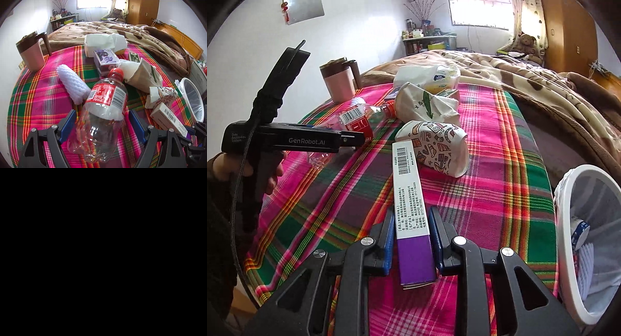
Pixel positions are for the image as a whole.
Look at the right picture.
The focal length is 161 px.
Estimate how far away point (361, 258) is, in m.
0.065
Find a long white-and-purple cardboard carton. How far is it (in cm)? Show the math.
Location: (411, 207)
Opposite edges: (394, 215), (425, 211)
Apparent span = sqrt((425 - 394)^2 + (215 - 211)^2) = 31 px
Actual span ≈ 2.1 cm
Distance = focal length * actual span / apparent span = 161 * 2.1 / 31 = 10.9 cm
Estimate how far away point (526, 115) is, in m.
0.336
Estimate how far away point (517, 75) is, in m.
0.492
